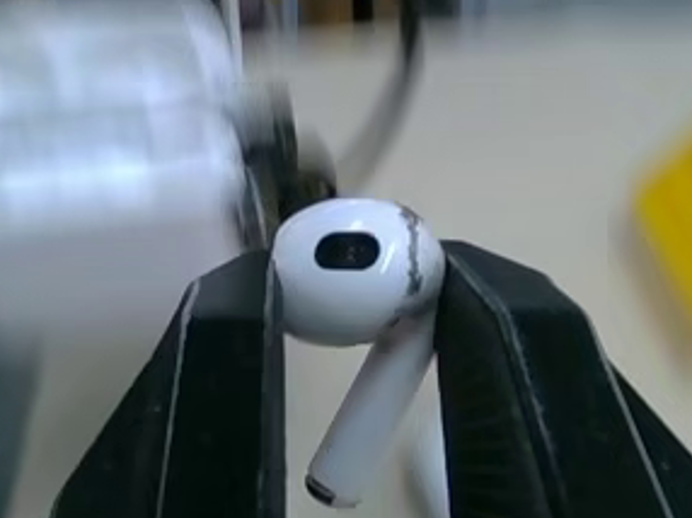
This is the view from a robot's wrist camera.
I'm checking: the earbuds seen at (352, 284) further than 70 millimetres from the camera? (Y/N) Y
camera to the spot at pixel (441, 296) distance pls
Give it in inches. It's 4 inches away.
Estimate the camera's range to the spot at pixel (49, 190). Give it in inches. Maybe 5 inches.
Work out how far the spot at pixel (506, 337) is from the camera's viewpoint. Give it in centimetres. 8 centimetres from the camera.
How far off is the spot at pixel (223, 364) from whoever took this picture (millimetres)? Its depth is about 72 millimetres.
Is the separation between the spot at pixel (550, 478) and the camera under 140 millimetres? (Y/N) Y
